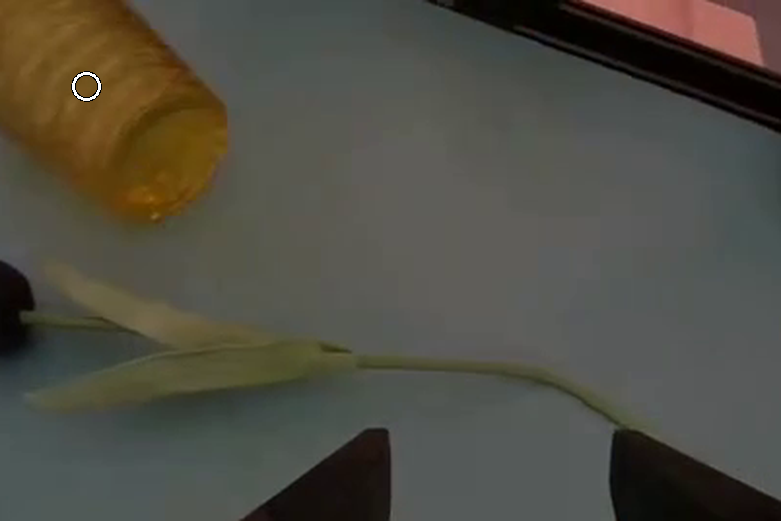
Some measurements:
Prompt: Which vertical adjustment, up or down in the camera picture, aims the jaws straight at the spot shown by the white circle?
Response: It's up.

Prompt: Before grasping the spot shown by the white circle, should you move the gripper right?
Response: No.

